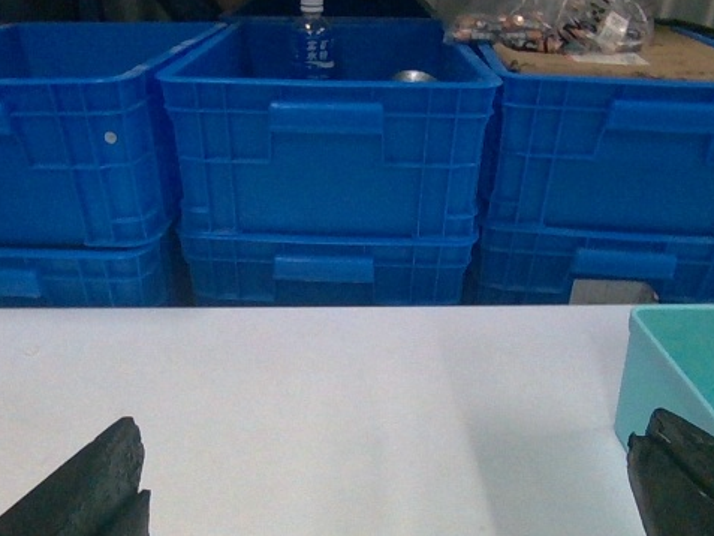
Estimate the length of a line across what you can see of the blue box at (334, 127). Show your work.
Real span ≈ 28.7 cm
Edges: (175, 126), (482, 129)
Span in pixels = sqrt((482 - 175)^2 + (129 - 126)^2) = 307 px
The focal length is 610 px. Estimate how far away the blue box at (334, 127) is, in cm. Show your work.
Depth = focal length * real span / span in pixels = 610 * 28.7 / 307 = 57.0 cm
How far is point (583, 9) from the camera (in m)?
0.758
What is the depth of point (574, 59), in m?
0.718
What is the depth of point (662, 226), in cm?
64.1
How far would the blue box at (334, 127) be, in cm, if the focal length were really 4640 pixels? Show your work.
Depth = focal length * real span / span in pixels = 4640 * 28.7 / 307 = 433.8 cm
